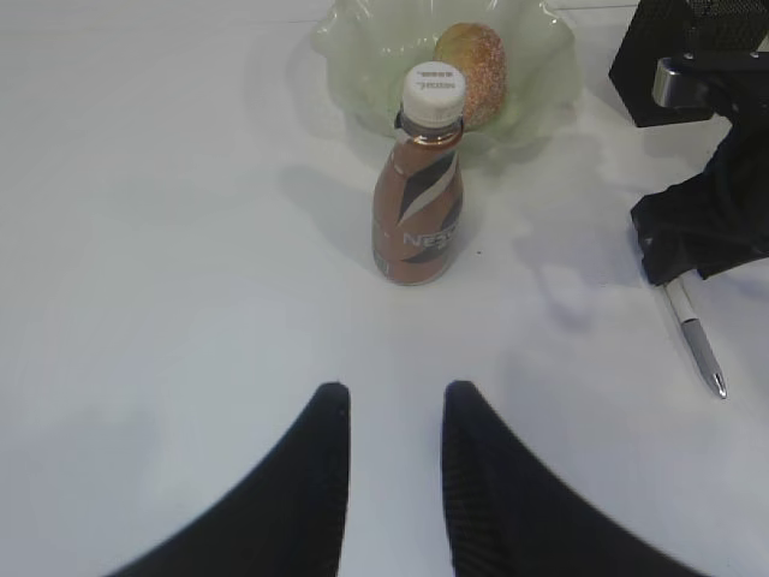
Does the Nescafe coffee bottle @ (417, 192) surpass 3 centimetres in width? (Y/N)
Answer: Y
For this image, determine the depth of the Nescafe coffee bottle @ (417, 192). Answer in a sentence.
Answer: The z-distance from the camera to the Nescafe coffee bottle @ (417, 192) is 0.344 metres.
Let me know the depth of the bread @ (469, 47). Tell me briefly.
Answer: The bread @ (469, 47) lies at roughly 0.474 metres from the camera.
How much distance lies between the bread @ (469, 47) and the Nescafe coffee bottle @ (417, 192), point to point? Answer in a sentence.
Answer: The segment joining the bread @ (469, 47) and the Nescafe coffee bottle @ (417, 192) has a length of 0.192 metres.
